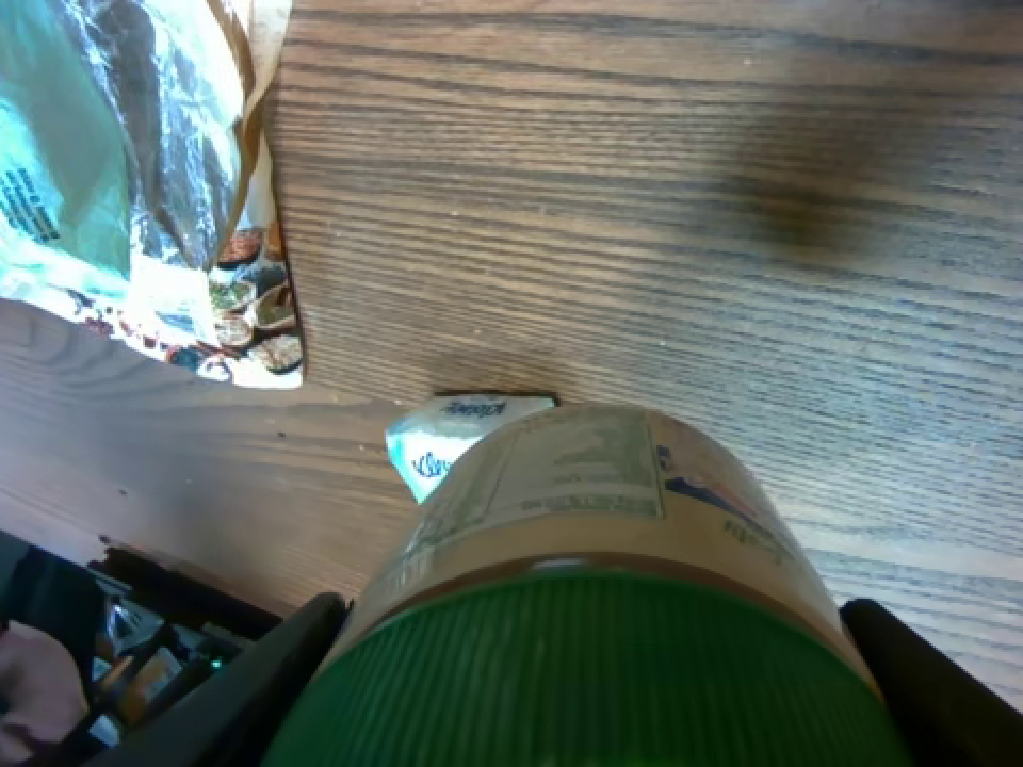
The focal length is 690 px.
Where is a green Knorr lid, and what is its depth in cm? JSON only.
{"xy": [563, 667], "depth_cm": 5.8}
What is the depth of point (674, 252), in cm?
16.5
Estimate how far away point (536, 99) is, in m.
0.157
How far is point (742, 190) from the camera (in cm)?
14.9
